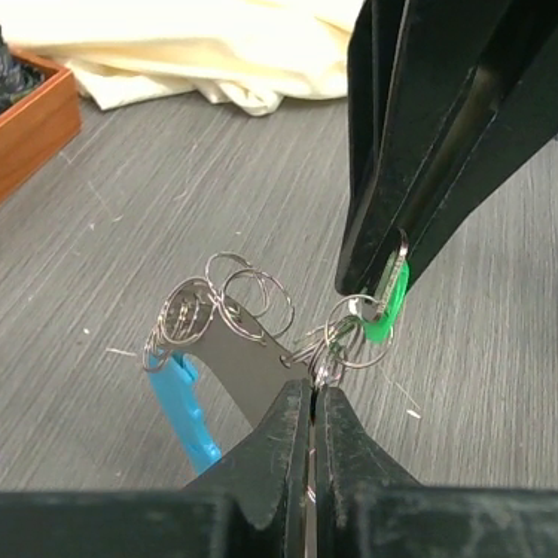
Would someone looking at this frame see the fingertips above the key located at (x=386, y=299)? No.
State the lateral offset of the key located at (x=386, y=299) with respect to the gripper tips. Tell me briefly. Close to 1.9 cm right.
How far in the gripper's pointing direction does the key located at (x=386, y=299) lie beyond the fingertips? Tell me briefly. 1.5 cm ahead.
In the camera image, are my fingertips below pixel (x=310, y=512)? No.
